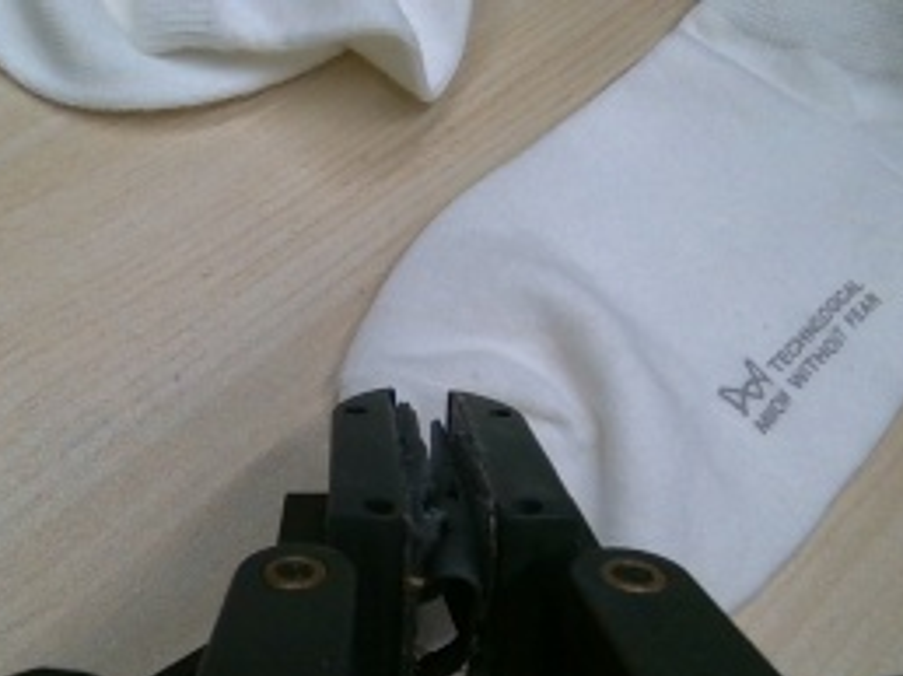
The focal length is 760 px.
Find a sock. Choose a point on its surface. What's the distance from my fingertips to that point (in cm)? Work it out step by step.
Where the fingertips would meet: at (422, 471), depth ≈ 11.4 cm
Sock: at (698, 285), depth ≈ 14.1 cm
Ahead = object depth - fingertip depth = 14.1 - 11.4 = 2.7 cm
Right of the fingertips ≈ 5.4 cm
Down from the fingertips ≈ -3.3 cm
Straight-line distance = sqrt(ahead^2 + right^2 + down^2) = sqrt(2.7^2 + 5.4^2 + (-3.3)^2) = 6.9 cm
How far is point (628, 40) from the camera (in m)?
0.167
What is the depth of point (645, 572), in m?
0.066
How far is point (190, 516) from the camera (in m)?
0.109
